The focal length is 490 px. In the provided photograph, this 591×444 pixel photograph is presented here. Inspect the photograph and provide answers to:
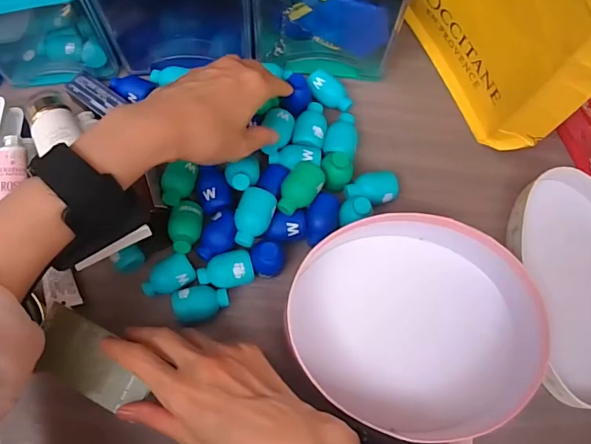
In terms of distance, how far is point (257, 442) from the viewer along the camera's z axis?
9.84 inches

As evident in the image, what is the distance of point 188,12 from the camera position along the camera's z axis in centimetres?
43.9

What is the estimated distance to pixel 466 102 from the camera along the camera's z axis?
431 millimetres

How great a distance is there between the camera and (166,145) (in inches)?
10.21

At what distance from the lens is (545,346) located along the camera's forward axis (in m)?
0.324

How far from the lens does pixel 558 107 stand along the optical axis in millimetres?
339

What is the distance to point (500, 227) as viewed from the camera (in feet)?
1.335

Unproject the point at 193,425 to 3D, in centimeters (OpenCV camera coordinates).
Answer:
(-5.5, 11.5, 25.3)

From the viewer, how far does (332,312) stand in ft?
1.224

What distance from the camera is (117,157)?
241mm
